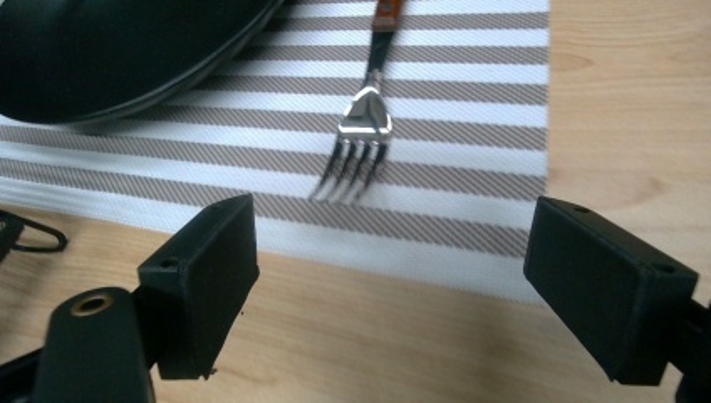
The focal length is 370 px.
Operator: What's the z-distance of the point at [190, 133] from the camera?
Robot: 18.9 cm.
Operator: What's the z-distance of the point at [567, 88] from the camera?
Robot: 15.4 cm.
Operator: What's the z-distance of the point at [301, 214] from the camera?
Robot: 15.4 cm.
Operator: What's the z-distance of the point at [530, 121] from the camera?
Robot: 15.0 cm.
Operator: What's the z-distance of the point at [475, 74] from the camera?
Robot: 16.7 cm.
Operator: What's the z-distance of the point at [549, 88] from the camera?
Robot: 15.5 cm.
